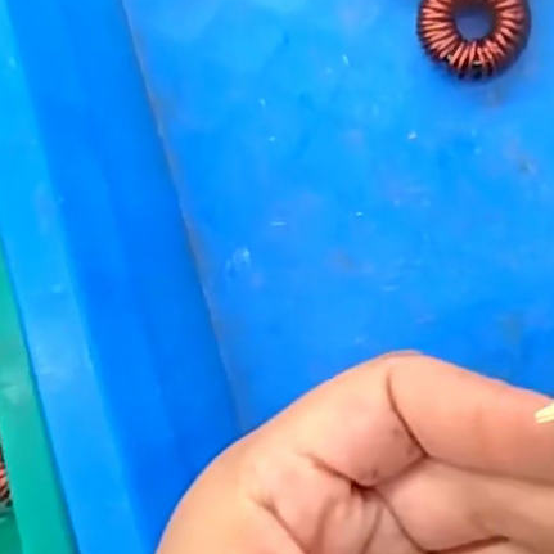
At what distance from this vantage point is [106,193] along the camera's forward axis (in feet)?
0.696

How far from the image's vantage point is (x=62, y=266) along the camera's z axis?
18.7 centimetres

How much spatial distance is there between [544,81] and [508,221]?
4.9 centimetres

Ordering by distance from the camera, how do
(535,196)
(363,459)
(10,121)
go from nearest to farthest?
(363,459) → (10,121) → (535,196)

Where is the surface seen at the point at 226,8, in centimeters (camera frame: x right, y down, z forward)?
(-1.7, -9.4, 26.7)

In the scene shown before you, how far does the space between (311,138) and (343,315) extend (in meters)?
0.061

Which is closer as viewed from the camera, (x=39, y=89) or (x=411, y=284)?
(x=39, y=89)

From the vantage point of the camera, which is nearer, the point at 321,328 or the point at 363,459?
the point at 363,459

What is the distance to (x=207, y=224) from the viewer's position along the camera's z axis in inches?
10.62

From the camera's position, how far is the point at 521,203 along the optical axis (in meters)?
0.252

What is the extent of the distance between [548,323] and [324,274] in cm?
7.6

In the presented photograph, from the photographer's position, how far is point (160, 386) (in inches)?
8.37

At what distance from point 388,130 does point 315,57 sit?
1.43 inches

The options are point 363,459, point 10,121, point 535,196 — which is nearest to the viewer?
point 363,459

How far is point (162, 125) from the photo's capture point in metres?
0.271

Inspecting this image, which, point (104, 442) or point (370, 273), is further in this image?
point (370, 273)

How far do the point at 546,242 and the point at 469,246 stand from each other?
0.026 meters

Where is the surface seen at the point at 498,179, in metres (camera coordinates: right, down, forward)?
(0.074, -0.033, 0.253)

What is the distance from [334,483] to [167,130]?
158 millimetres

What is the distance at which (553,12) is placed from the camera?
248mm

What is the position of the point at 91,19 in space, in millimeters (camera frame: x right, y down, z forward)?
(-53, -75, 228)

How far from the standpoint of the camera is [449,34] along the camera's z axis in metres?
0.240

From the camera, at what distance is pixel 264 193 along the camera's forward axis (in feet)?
0.879
